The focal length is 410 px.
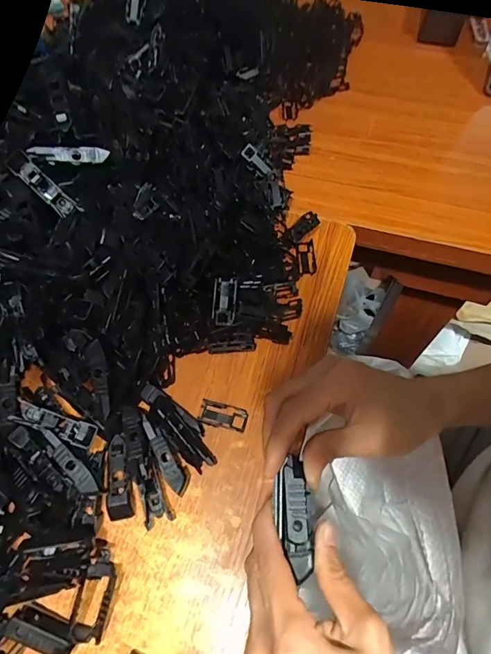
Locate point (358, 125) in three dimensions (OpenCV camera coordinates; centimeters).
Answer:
(13.7, -24.5, 50.2)

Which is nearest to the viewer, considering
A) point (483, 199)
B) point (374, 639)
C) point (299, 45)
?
point (374, 639)

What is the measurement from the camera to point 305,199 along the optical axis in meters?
0.455

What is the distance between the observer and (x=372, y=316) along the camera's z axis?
3.198 feet

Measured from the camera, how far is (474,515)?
0.338 m

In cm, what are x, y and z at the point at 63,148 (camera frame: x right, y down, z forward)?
(-15.4, -15.1, 34.9)

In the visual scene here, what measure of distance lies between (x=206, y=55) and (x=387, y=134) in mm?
232

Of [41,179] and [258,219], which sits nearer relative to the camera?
[41,179]

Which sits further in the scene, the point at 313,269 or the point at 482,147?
the point at 482,147

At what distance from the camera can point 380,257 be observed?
47.2 cm

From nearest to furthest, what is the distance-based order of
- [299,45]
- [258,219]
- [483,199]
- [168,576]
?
[168,576], [258,219], [483,199], [299,45]

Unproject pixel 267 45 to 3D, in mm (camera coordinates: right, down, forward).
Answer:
(26, -333, 488)

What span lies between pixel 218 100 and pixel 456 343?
0.852 meters

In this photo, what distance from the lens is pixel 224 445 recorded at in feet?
1.115

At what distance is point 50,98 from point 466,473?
0.481 m

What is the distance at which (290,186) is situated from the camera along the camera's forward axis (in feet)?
1.485

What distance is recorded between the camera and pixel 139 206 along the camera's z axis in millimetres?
387

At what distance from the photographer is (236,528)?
0.313m

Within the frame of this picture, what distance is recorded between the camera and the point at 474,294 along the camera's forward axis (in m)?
0.504

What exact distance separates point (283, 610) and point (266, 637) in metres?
0.016

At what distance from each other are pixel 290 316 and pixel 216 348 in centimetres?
7.7

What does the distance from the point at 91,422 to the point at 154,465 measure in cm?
6.2

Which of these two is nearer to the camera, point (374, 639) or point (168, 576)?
point (374, 639)
